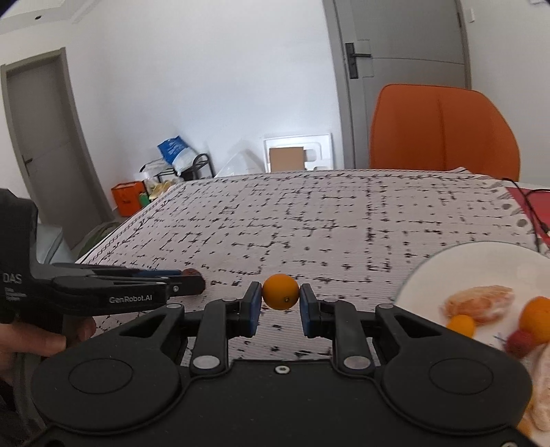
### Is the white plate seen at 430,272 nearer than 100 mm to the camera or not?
no

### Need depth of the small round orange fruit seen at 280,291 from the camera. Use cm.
12.4

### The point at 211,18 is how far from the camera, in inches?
50.5

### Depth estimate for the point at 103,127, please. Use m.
1.978

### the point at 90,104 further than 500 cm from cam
no

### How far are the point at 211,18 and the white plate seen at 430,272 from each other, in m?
1.944

